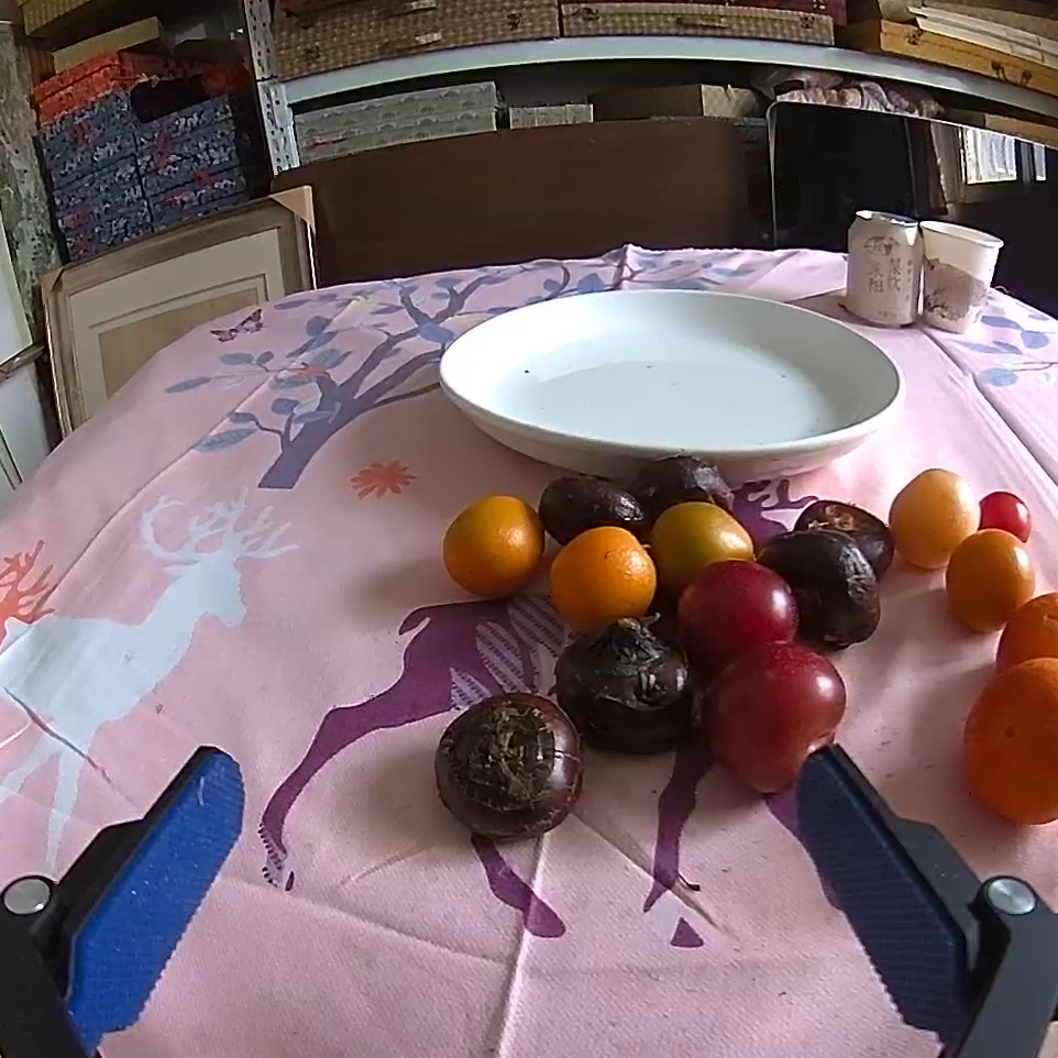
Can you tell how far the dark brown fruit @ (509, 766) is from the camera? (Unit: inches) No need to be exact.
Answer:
Around 7 in
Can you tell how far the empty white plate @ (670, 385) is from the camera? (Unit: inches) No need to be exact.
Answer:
Around 15 in
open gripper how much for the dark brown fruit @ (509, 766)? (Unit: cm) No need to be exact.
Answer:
Around 4 cm
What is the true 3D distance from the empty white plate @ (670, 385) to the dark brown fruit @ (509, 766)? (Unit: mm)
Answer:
Around 279 mm
